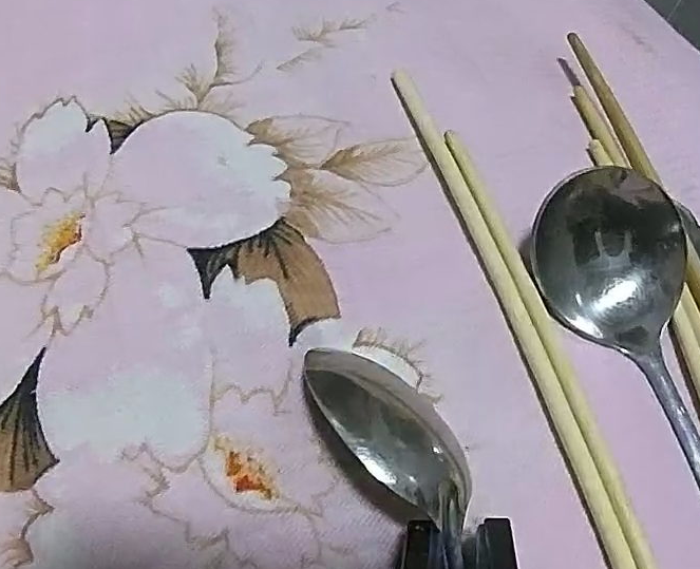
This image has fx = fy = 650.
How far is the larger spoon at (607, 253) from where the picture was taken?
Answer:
15.0 cm, roughly.
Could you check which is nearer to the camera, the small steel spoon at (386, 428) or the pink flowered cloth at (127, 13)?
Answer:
Should be the small steel spoon.
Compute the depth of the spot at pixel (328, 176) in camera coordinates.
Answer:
17.4 cm.
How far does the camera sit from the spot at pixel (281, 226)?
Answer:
Its depth is about 16.0 cm.
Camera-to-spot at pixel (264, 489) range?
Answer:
11.8 cm or so.
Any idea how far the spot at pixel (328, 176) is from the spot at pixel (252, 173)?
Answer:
About 2.1 cm apart.
